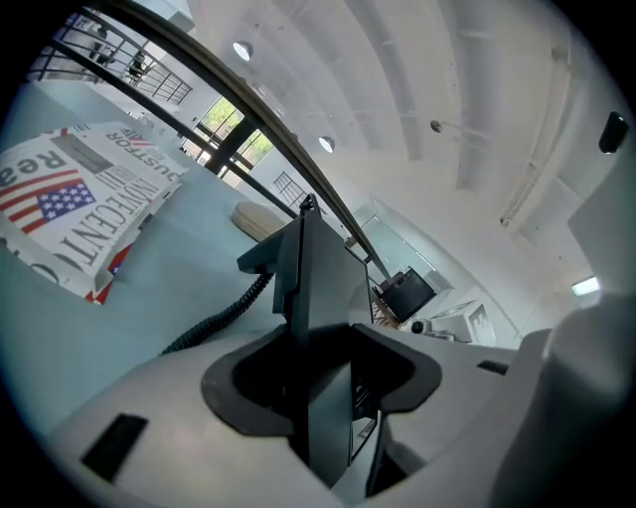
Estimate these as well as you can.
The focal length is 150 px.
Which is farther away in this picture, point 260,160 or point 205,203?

point 260,160

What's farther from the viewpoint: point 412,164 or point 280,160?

point 280,160

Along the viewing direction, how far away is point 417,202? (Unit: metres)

~3.03 m

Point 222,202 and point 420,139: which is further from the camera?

point 420,139

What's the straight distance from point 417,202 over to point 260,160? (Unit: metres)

~5.77 m

